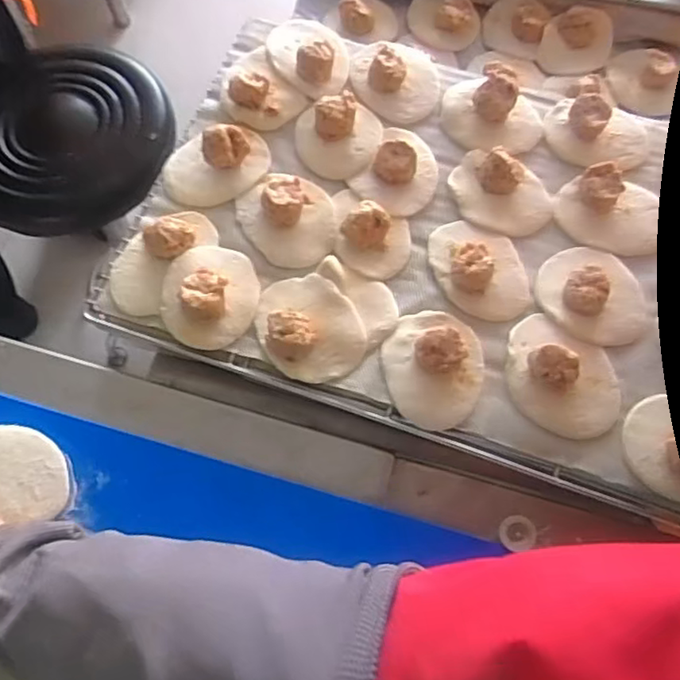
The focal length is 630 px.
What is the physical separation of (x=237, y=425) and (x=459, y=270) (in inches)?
9.69

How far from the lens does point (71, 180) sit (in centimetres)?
87.3

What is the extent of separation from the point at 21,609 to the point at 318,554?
0.237 meters

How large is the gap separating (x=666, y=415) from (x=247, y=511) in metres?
0.366

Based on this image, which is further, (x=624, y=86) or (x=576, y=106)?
(x=624, y=86)

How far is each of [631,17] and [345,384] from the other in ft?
1.875

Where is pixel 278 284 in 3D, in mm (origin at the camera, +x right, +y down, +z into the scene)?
(-57, -51, 580)

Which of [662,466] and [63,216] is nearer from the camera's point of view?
[662,466]

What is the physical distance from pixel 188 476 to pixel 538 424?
1.011 ft

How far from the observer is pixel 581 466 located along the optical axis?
1.727ft

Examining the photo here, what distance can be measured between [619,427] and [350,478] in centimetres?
23.6

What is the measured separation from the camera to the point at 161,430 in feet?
1.862

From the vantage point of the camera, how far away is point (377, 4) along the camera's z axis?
2.551 feet

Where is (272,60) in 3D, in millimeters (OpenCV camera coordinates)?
(-73, -301, 673)

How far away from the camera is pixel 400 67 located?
2.106ft

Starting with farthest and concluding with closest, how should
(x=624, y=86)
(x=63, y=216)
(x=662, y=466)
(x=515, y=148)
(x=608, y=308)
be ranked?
1. (x=63, y=216)
2. (x=624, y=86)
3. (x=515, y=148)
4. (x=608, y=308)
5. (x=662, y=466)

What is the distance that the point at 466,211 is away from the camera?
60.9 centimetres

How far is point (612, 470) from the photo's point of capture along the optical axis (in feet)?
1.714

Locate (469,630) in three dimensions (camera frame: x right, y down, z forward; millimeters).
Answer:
(50, 111, 240)

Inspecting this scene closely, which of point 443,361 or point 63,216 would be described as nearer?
point 443,361

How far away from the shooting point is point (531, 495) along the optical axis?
55.4 cm

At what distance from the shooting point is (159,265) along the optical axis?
57.7cm

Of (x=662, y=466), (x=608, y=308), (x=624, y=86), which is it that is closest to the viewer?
(x=662, y=466)
